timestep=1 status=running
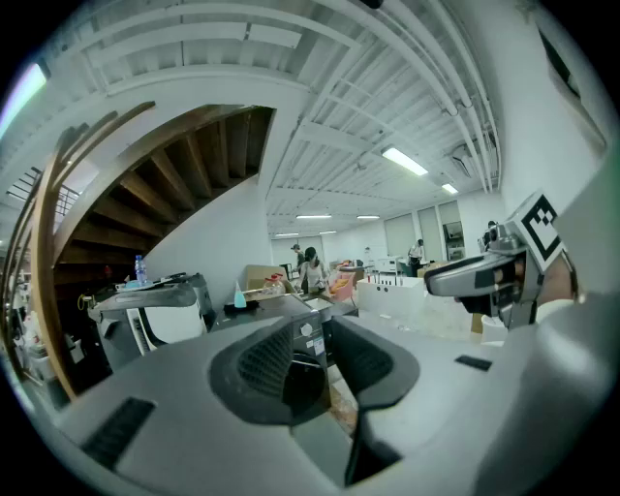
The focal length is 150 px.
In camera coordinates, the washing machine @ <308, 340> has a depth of 2.4 feet.
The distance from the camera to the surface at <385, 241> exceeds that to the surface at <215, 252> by 13.2 feet.
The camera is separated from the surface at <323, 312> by 4.7 feet.
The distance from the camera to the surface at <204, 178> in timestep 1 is 4.2 feet.
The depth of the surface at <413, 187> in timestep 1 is 11.0 feet.
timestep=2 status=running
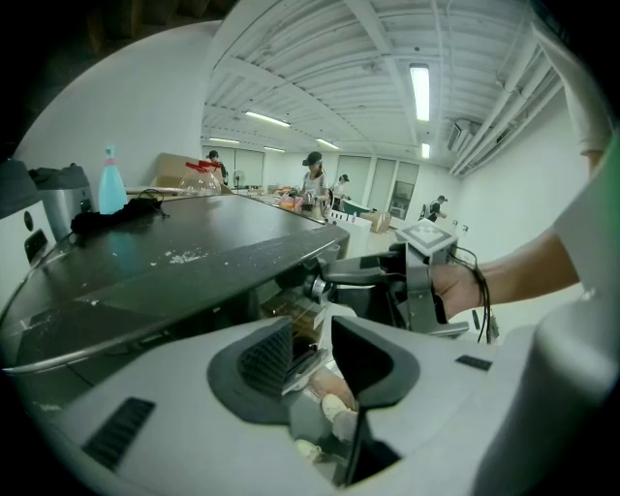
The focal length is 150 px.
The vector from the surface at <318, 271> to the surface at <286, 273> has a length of 0.2 feet.
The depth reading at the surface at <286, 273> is 0.5 feet.
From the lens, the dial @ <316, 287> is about 0.6 feet away.
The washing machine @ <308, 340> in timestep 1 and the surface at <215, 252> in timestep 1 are 5.6 feet apart.
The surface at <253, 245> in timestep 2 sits 0.6 feet from the camera.
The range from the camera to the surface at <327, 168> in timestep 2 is 18.5 feet.
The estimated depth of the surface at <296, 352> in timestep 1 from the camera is 2.2 feet.
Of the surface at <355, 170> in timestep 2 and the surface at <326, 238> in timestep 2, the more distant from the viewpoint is the surface at <355, 170> in timestep 2.
